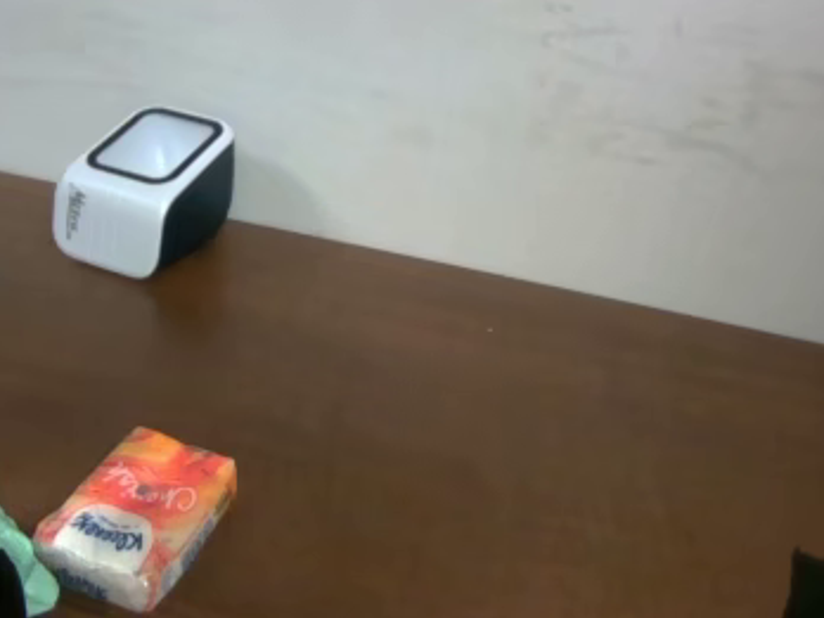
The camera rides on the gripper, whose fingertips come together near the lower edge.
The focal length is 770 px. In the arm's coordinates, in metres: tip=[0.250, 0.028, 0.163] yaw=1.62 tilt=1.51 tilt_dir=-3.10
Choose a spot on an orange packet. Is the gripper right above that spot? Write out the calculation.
Orange packet: at (121, 536)
Going straight down, the gripper lands: below the image
Error right in the image ≈ -0.082 m
Error up in the image ≈ 0.156 m
Image right, in the arm's axes = (cos(yaw), sin(yaw)) = (cos(1.62), sin(1.62)) = (-0.049, 0.999)
Image up, in the arm's axes = (-sin(yaw), cos(yaw)) = (-0.999, -0.049)
Move = error right × image right + error up × image up = -0.082 × (-0.049, 0.999) + 0.156 × (-0.999, -0.049) = (-0.152, -0.090) m
Goal = tip + move = (0.250, 0.028) + (-0.152, -0.090) = (0.098, -0.062) m
Distance to move = √((-0.152)² + (-0.090)²) = 0.177 m
Lined up (within 0.02 m)? 0.177 ≥ 0.02, so no
